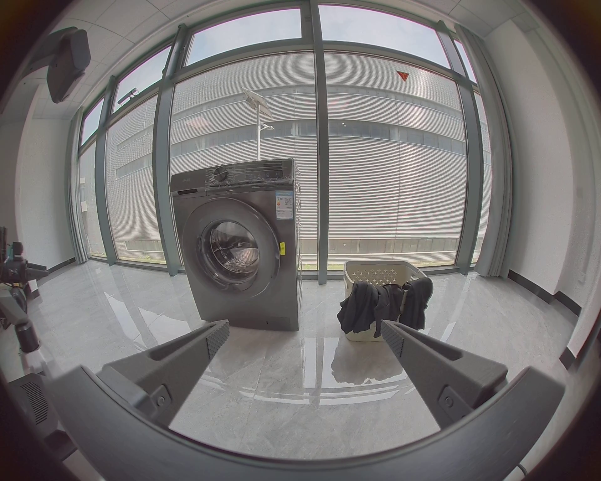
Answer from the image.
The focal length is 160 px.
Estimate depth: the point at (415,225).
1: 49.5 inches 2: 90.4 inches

1

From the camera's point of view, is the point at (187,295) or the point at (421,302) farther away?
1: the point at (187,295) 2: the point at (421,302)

1

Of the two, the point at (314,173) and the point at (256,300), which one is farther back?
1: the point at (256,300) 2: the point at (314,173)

2

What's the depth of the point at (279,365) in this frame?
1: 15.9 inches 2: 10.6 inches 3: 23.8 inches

3

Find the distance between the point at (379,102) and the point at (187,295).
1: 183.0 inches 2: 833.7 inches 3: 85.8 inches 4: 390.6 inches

3

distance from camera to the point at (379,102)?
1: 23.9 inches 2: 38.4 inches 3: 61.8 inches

2

